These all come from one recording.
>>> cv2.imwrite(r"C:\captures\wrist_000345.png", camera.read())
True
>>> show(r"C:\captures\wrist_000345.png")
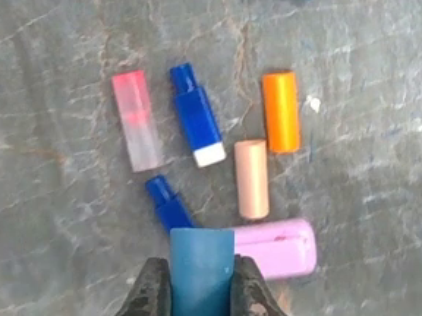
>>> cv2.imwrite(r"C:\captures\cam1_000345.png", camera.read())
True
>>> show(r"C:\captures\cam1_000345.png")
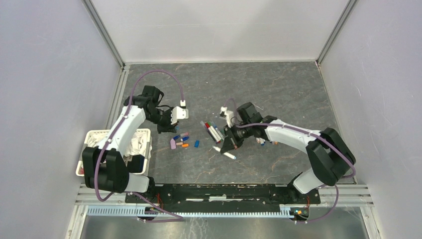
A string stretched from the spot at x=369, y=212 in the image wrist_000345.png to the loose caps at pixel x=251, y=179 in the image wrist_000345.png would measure 53 mm.
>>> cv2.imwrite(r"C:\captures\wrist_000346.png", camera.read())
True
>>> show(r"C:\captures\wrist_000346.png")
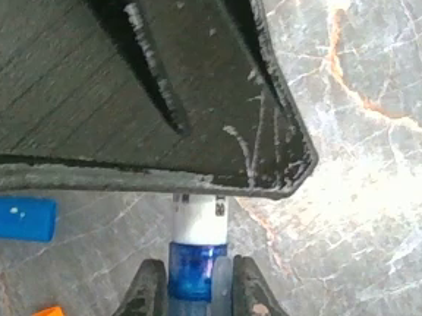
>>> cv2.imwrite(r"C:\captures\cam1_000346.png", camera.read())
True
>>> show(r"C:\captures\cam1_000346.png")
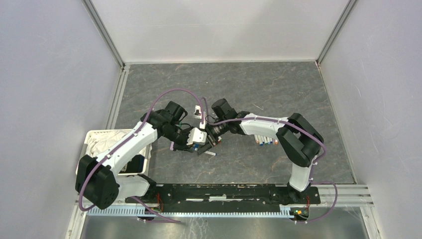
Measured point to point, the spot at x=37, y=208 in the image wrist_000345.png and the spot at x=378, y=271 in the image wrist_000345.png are 146 mm apart.
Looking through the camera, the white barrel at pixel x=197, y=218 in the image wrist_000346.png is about 123 mm away.
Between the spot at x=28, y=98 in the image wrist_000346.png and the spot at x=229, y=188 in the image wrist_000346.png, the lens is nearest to the spot at x=28, y=98 in the image wrist_000346.png.
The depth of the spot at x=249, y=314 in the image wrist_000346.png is 103 mm.
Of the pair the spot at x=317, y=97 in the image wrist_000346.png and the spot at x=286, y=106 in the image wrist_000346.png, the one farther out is the spot at x=317, y=97 in the image wrist_000346.png.
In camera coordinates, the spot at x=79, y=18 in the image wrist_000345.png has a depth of 252 mm.
